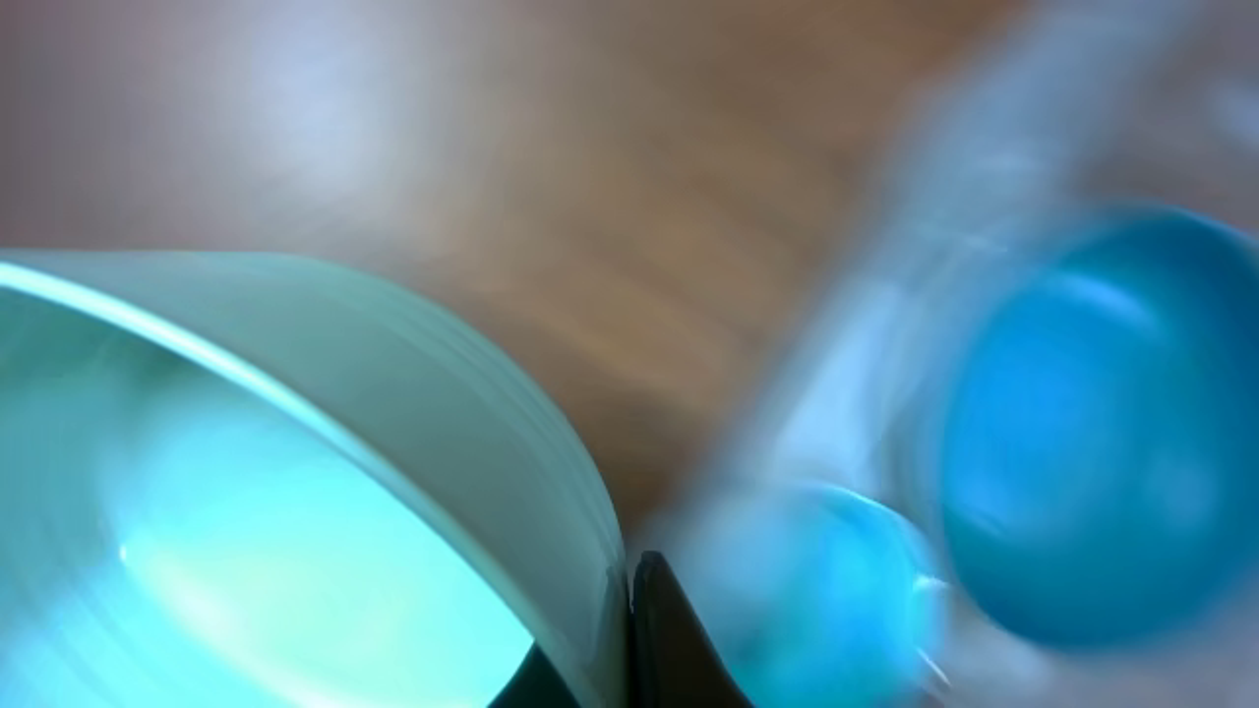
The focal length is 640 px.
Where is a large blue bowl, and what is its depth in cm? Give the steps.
Pixel: (1098, 449)
Edges: (1097, 227), (1097, 646)
Size in the image = 646 - 227 = 419 px
True size ≈ 20.0 cm
Depth = focal length × true size / size in the image = 640 × 20.0 / 419 = 30.5 cm
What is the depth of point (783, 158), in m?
0.320
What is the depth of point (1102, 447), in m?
0.320
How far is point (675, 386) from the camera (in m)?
0.321
